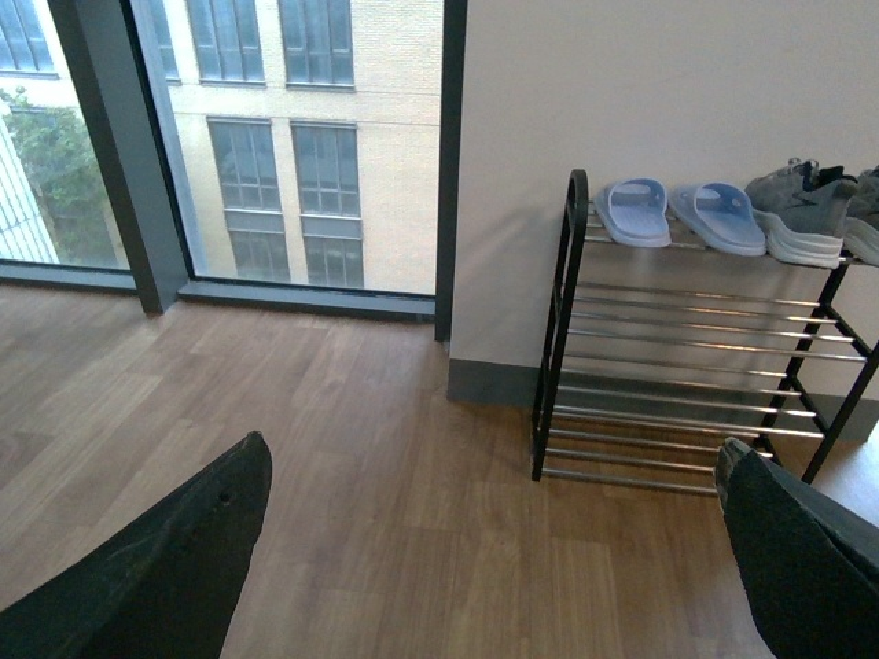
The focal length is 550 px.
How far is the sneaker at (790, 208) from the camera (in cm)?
75.5
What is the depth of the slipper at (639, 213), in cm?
85.0
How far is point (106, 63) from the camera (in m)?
1.253
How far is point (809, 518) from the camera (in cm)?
7.6
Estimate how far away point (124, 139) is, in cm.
133.8
